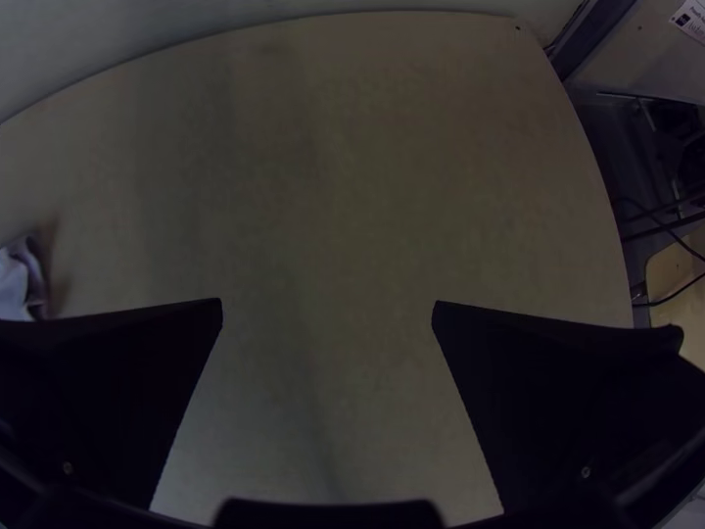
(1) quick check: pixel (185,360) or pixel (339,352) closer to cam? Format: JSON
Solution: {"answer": "pixel (185,360)"}
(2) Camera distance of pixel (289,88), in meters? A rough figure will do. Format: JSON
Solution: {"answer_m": 0.25}
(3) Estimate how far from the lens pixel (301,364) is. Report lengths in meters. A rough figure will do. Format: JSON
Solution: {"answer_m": 0.23}
